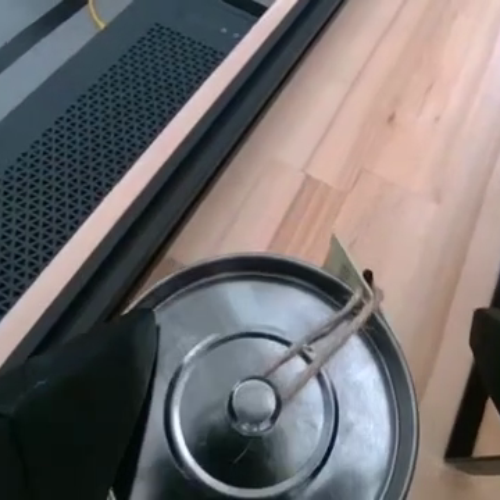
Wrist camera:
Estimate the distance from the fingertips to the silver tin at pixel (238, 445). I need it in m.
about 0.032 m
